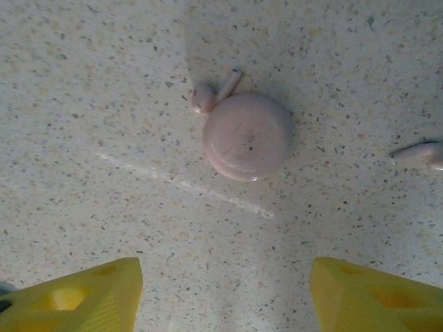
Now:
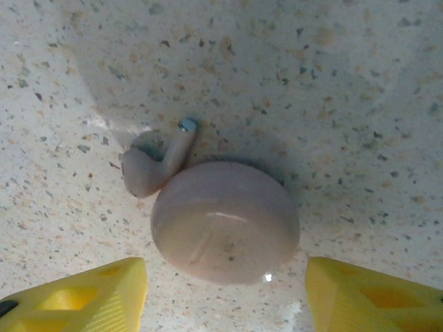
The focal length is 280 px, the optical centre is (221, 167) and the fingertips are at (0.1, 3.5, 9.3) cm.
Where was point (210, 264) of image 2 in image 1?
[236, 153]
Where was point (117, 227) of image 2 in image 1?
[170, 147]
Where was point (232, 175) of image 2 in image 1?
[258, 97]
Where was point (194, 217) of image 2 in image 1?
[234, 115]
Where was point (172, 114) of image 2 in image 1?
[228, 66]
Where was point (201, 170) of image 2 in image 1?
[240, 94]
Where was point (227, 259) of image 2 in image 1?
[248, 148]
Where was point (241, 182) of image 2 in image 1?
[264, 101]
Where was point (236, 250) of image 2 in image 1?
[255, 141]
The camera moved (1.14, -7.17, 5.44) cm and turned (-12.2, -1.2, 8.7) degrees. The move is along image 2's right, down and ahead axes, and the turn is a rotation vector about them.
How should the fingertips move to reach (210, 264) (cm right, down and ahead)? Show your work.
Match in image 1: (236, 153)
Lens distortion: small
With the camera's turn undone = (236, 153) rotated by (12.2, 1.2, -8.7) degrees = (235, 89)
Disparity in y = 89 - 264 = -175 px
Pixels from centre = 89 - 167 = -78 px
Depth = (focal length * move down - pixels from centre * move ahead) / disparity = (280 * (-7.17) - (-78) * 5.44) / (-175) = (-2007.6 - (-424.32)) / (-175) = -1583.28 / (-175) = 9.0 cm
Right of the camera = (x - centre x) * depth / focal length = (210 - 221) * 9.0 / 280 = -0.4 cm
Down from the camera = (y - centre y) * depth / focal length = (264 - 167) * 9.0 / 280 = 3.1 cm
From the fingertips = (right, down, depth) - fingertips = (-0.4, 3.1, 9.0) - (0.1, 3.5, 9.3) = (-0.5, -0.4, -0.3) cm
Is that point where the fingertips would close? yes
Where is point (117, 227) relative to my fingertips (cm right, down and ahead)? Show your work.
Match in image 1: (170, 147)
Lens distortion: small
With the camera's turn undone = (170, 147) rotated by (12.2, 1.2, -8.7) degrees = (167, 94)
Disparity in y = 94 - 227 = -133 px
Pixels from centre = 94 - 167 = -73 px
Depth = (focal length * move down - pixels from centre * move ahead) / disparity = (280 * (-7.17) - (-73) * 5.44) / (-133) = (-2007.6 - (-397.12)) / (-133) = -1610.48 / (-133) = 12.1 cm
Right of the camera = (x - centre x) * depth / focal length = (117 - 221) * 12.1 / 280 = -4.5 cm
Down from the camera = (y - centre y) * depth / focal length = (227 - 167) * 12.1 / 280 = 2.6 cm
From the fingertips = (right, down, depth) - fingertips = (-4.5, 2.6, 12.1) - (0.1, 3.5, 9.3) = (-4.6, -0.9, 2.8) cm
Is that point where the fingertips would close? no
